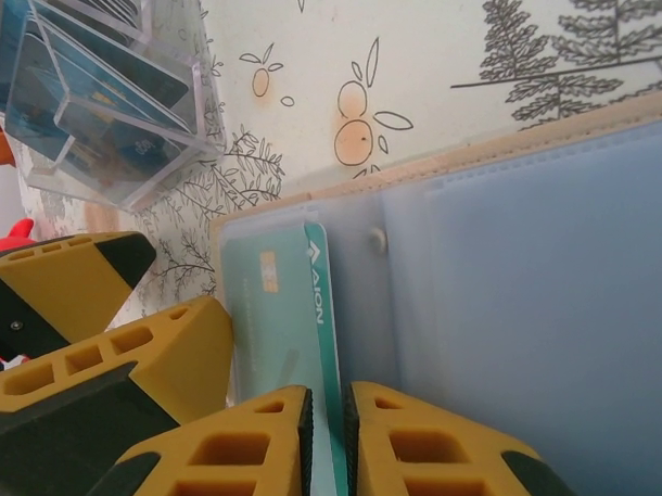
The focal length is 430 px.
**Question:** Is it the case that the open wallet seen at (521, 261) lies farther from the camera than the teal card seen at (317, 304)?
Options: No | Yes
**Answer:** No

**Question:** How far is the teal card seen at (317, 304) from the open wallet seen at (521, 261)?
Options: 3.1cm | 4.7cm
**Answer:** 4.7cm

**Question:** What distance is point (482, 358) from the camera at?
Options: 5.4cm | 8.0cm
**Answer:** 8.0cm

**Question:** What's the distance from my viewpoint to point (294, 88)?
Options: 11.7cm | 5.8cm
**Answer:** 11.7cm

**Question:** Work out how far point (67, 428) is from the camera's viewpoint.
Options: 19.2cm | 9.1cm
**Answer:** 9.1cm

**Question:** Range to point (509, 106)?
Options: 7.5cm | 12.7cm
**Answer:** 7.5cm

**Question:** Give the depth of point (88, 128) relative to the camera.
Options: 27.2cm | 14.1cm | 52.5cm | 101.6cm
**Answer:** 14.1cm

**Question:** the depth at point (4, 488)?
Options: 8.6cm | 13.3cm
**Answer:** 8.6cm

